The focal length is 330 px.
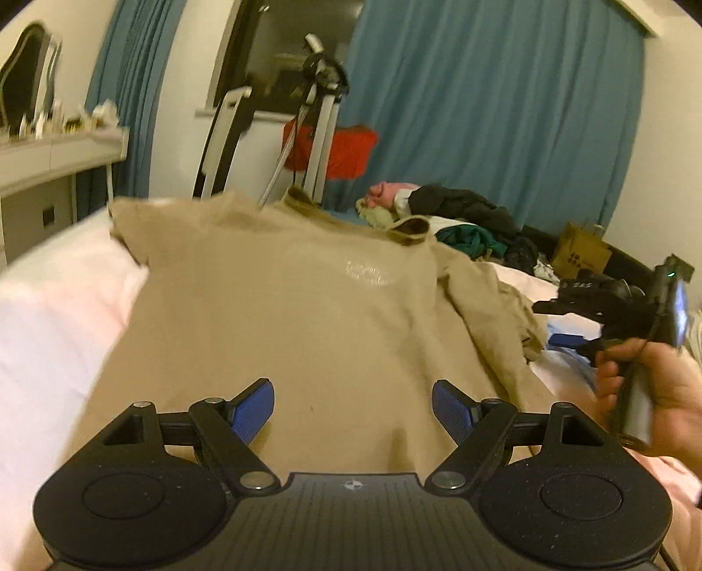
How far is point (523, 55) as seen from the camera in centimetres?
109.8

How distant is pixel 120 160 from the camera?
116.6 centimetres

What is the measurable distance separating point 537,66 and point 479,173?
2.281 feet

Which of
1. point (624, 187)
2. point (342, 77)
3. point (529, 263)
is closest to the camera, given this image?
point (342, 77)

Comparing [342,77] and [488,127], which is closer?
[342,77]

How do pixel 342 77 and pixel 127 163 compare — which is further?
pixel 127 163

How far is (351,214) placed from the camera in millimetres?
1338

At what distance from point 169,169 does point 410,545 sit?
186.9 centimetres

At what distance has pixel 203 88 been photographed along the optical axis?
4.096 ft

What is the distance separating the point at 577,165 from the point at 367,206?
1.202m

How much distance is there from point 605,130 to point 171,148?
2370 mm

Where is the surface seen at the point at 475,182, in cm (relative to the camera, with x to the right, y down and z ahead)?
(58.4, -58.2, 144.6)

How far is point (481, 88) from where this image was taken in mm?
1221

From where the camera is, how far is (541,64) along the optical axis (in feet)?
3.641

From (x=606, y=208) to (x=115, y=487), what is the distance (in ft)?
7.138

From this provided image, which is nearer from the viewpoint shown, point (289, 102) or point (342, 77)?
point (342, 77)

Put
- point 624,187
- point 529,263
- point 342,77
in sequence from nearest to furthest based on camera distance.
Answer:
point 342,77 < point 529,263 < point 624,187

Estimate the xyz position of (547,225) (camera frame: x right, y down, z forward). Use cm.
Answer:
(105.2, -41.6, 153.5)

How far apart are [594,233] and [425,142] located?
1.160 meters

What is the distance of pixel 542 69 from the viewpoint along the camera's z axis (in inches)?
44.16

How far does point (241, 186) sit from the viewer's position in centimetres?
149.6

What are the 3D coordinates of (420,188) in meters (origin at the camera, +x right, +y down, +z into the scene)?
(0.239, -0.415, 1.134)

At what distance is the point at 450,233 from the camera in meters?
1.122
